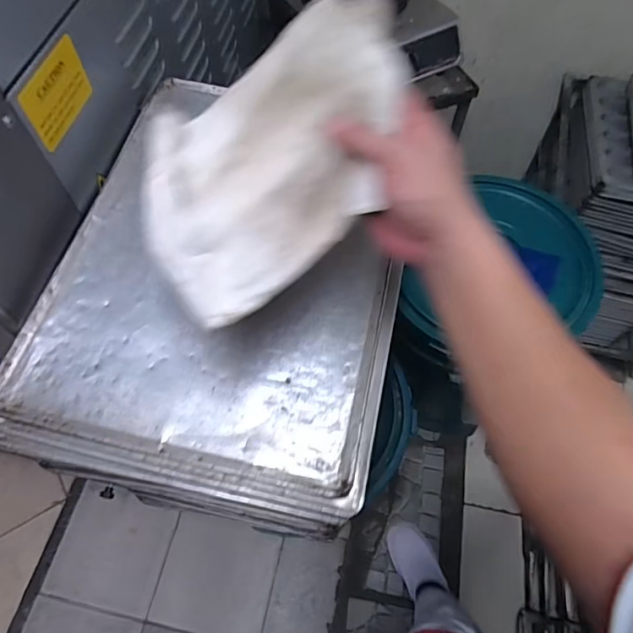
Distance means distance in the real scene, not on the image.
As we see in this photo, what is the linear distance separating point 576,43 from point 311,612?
1.701 meters

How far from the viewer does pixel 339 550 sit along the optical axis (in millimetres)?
1329

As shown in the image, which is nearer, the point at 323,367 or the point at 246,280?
the point at 246,280

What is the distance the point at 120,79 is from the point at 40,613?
4.426ft

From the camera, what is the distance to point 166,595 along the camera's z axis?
128.3 centimetres

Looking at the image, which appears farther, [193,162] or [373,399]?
[373,399]

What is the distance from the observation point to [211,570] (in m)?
1.301

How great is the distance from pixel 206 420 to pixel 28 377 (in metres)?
0.170

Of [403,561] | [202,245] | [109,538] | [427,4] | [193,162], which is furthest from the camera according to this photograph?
[109,538]

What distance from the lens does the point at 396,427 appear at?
96.0 centimetres

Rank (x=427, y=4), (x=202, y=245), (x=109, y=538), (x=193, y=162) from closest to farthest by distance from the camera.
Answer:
1. (x=202, y=245)
2. (x=193, y=162)
3. (x=427, y=4)
4. (x=109, y=538)

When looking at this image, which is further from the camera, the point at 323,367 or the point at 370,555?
the point at 370,555

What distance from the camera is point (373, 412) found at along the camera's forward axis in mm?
448

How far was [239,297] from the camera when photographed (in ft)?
1.230

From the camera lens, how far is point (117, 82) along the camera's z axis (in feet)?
1.918

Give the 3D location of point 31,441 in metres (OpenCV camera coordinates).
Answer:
(-0.249, 0.109, 0.427)

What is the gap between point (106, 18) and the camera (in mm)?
539

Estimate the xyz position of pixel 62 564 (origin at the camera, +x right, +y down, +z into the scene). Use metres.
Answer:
(-0.688, 0.669, 1.326)

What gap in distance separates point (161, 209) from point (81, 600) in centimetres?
132.4

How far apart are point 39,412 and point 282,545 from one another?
1.060m

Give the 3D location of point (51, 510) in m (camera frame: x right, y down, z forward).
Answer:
(-0.747, 0.545, 1.379)

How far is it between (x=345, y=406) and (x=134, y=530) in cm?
116.1

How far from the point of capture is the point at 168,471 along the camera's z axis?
1.369 feet
